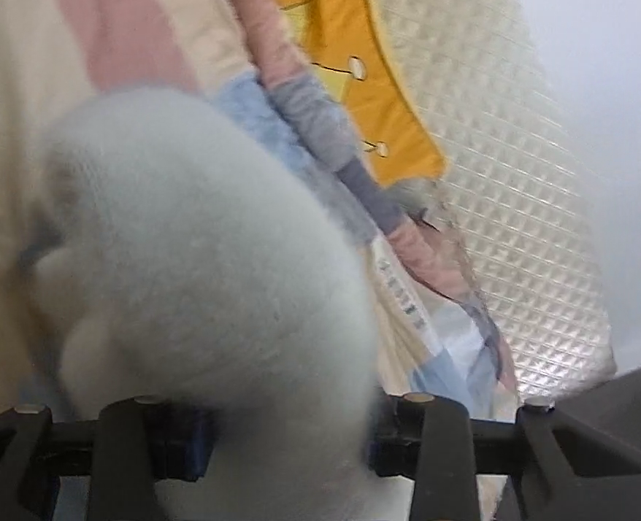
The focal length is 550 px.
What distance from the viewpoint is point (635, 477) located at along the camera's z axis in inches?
2.67

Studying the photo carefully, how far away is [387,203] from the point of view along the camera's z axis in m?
0.94

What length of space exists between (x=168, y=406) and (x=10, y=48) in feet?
0.88

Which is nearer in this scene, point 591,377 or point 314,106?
point 314,106

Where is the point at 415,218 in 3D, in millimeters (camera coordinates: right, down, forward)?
(227, -100, 1309)

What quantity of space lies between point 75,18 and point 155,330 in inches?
13.82

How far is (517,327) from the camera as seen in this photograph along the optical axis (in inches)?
59.34

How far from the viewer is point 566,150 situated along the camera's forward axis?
4.181 ft

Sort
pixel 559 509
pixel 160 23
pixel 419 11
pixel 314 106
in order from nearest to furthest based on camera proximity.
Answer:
pixel 559 509 < pixel 160 23 < pixel 314 106 < pixel 419 11

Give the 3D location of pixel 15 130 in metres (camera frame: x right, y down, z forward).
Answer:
(-0.155, -0.066, 0.245)

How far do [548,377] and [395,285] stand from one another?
958mm

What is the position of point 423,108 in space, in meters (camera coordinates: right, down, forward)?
(0.241, -0.352, 1.232)

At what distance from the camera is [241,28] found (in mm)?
713

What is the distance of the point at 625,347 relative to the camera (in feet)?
5.45

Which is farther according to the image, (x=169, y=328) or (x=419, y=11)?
(x=419, y=11)

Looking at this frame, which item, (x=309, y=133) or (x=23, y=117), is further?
(x=309, y=133)

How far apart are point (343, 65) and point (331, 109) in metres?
0.21

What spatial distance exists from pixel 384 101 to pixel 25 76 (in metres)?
0.89

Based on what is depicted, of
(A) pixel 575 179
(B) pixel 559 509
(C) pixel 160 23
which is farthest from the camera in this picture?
(A) pixel 575 179

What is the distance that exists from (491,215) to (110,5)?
1.13 meters

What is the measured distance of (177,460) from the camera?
0.10 metres

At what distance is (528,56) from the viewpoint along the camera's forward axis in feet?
3.86

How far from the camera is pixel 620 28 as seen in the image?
1.22 metres
